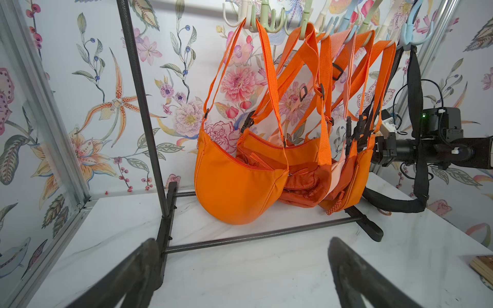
I need to know whether the orange bag seen at 250,185 is less than 20 centimetres from the hand's fingertips. -> Nope.
